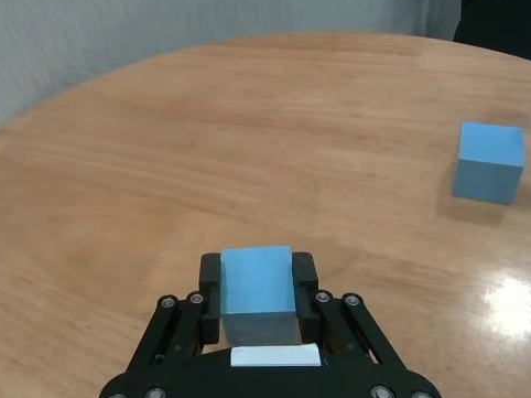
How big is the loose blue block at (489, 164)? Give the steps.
Physical size ≈ 4.2 cm
Endpoints: (484, 201), (495, 125)
Size in the image = √((495 − 484)² + (201 − 125)²) = 77 px
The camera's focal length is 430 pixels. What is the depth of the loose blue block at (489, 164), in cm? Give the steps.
Distance = focal length × physical size ÷ size in the image = 430 × 4.2 ÷ 77 = 23.5 cm
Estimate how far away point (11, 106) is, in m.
0.403
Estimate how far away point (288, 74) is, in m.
0.367
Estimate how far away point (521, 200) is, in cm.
23.2
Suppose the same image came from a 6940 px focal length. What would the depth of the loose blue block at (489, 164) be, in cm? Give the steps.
Distance = focal length × physical size ÷ size in the image = 6940 × 4.2 ÷ 77 = 378.5 cm
